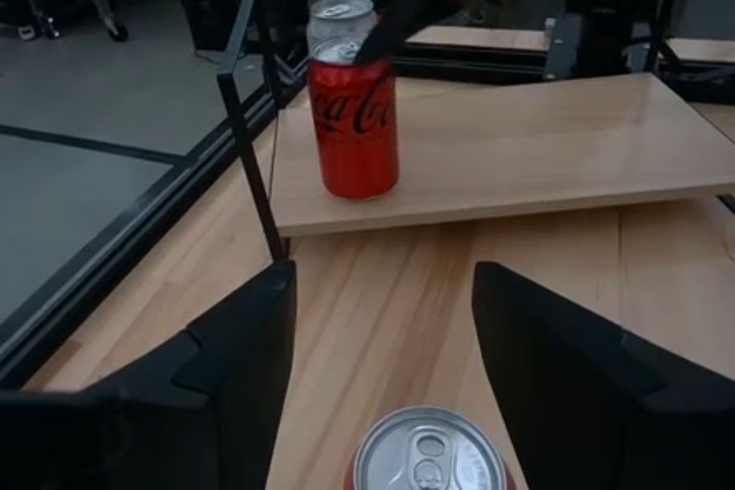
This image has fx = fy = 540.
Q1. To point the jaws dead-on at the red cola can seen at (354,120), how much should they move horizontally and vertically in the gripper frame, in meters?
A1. 0.001 meters to the left, 0.030 meters down.

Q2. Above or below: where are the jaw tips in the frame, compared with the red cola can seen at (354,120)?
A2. Below.

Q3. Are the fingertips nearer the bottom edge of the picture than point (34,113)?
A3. Yes.

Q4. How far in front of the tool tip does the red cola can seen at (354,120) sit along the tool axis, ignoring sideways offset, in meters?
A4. 0.301 meters.

